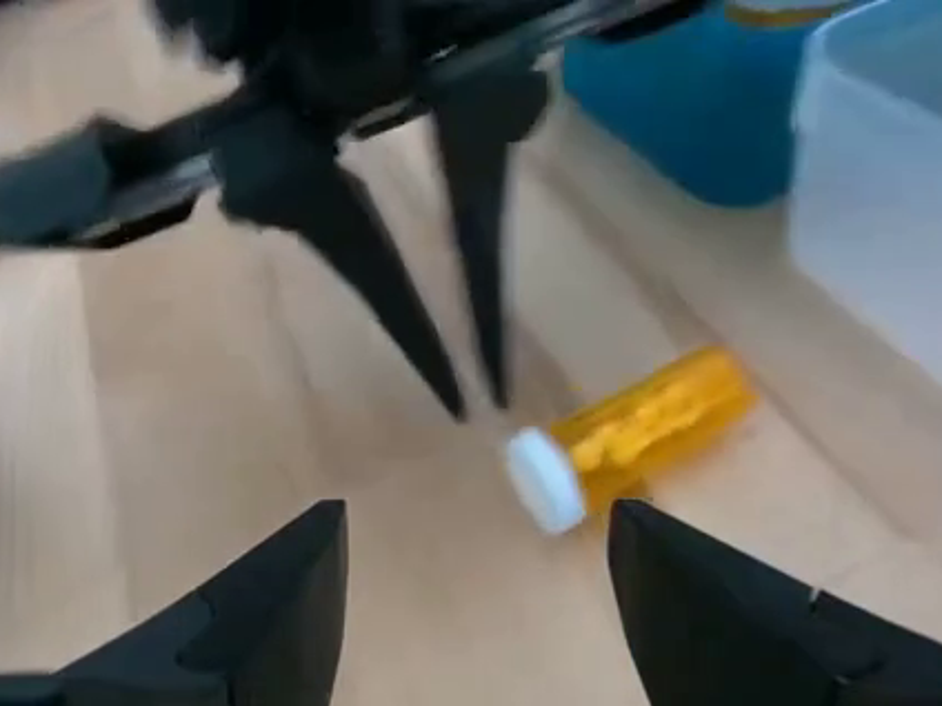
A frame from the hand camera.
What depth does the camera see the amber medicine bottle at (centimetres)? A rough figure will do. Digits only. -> 18
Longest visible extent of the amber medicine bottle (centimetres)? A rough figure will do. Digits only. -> 7
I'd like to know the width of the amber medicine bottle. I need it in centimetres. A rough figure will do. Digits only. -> 2
